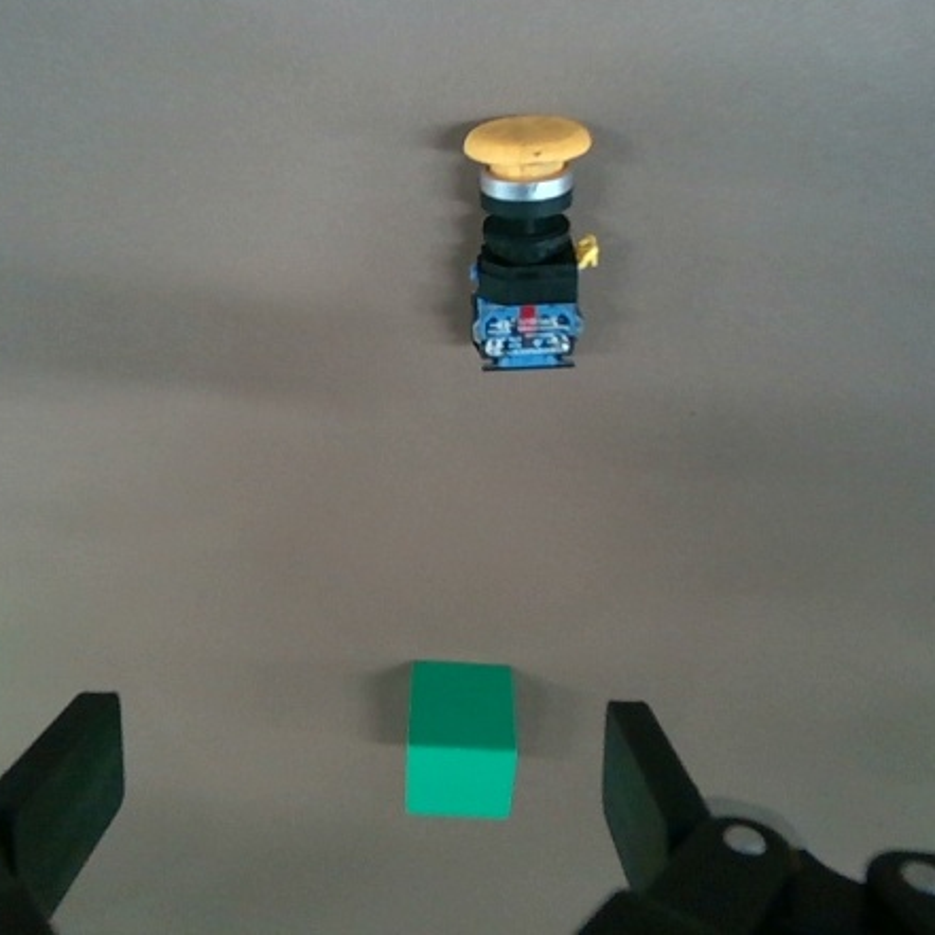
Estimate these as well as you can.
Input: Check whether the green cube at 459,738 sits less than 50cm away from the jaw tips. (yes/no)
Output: yes
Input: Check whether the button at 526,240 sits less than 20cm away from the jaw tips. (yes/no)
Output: yes
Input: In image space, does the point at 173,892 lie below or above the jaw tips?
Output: below
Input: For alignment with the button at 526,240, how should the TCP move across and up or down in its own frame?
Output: right by 4.5cm, then up by 11.5cm
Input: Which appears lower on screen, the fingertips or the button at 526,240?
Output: the fingertips
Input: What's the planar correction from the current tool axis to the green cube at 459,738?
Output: right by 2.9cm, then down by 9.0cm
